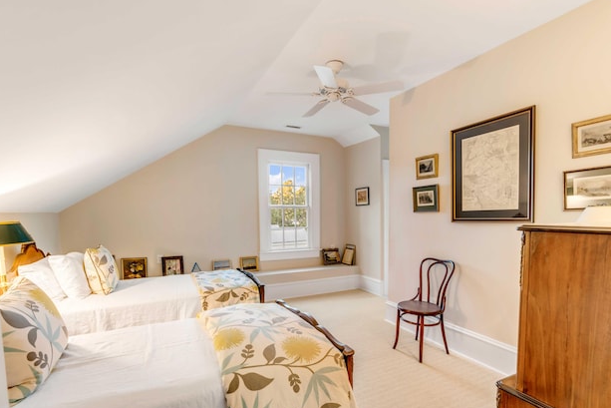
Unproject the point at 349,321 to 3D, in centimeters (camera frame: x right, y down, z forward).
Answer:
(54, 144, 361)

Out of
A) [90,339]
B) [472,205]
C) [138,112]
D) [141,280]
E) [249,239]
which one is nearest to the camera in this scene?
[90,339]

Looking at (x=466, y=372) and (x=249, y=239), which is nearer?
(x=466, y=372)

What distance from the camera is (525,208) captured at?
2.22 meters

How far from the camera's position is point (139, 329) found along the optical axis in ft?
6.07

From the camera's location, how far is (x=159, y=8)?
1.12 metres

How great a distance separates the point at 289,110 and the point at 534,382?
137 inches

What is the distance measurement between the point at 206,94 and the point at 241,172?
225 centimetres

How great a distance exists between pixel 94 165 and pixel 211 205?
199 cm

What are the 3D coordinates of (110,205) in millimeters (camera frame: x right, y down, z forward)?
(-2628, 27, 4000)

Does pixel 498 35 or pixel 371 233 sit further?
pixel 371 233

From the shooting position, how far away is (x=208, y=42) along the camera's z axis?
5.35ft

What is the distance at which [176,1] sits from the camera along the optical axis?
114cm

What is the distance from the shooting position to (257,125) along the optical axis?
15.0ft

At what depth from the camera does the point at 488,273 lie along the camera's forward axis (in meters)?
2.47

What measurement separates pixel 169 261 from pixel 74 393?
3184 mm

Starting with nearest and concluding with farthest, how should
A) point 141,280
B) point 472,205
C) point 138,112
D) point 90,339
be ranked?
point 90,339 < point 138,112 < point 472,205 < point 141,280

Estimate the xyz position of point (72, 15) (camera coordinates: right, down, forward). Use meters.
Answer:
(-0.70, -0.57, 0.89)

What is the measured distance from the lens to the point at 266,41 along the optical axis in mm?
2036

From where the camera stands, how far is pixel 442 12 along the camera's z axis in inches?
75.9

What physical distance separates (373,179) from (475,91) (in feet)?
7.57

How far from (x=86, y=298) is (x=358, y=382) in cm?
239

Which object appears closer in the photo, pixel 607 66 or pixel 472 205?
pixel 607 66
